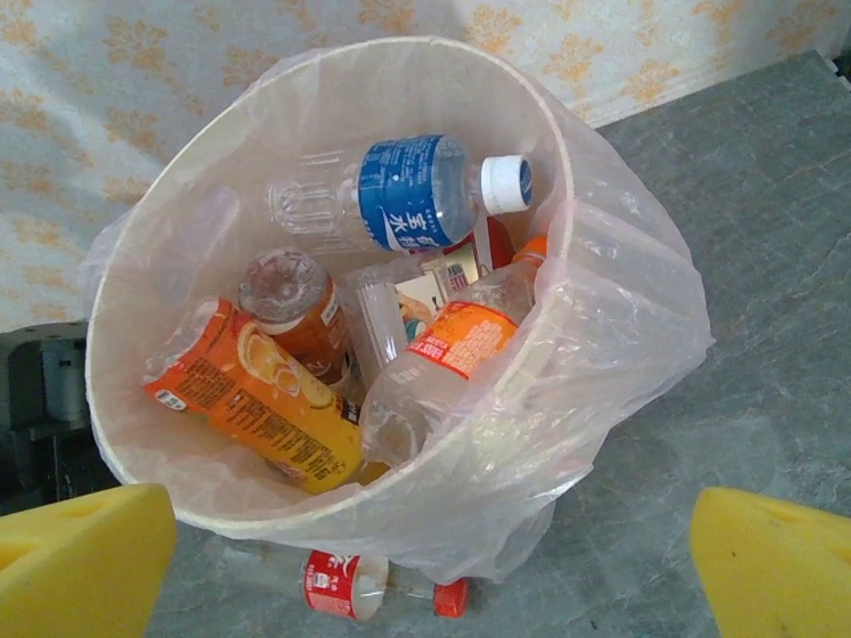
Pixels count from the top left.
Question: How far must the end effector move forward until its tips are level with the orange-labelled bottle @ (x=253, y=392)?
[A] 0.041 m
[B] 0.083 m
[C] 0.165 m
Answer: C

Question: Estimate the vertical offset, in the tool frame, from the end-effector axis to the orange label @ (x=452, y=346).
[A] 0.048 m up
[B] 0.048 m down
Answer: B

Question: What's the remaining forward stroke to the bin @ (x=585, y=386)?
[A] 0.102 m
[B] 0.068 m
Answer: A

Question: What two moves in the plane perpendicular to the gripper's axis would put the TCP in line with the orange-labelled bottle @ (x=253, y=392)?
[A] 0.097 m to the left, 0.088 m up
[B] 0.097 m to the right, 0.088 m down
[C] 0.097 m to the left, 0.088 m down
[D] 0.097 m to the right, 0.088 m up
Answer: C

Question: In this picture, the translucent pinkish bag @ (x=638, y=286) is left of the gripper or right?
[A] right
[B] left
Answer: A

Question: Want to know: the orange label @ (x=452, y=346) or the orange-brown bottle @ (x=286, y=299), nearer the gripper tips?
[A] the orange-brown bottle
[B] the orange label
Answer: B

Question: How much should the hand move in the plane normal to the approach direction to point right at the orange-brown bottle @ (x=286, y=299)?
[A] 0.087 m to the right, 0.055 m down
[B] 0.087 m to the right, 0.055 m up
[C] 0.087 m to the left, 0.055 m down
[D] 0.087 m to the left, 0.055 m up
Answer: C

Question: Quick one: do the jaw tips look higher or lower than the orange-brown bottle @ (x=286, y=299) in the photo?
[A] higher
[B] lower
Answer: B

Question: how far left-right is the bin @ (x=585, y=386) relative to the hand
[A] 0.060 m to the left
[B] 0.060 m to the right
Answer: B

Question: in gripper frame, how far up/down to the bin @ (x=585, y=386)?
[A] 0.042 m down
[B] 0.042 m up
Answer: A

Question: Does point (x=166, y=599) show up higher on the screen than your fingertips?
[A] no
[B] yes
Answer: A

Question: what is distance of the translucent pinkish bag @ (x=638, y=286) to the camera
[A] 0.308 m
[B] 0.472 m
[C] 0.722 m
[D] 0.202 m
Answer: D

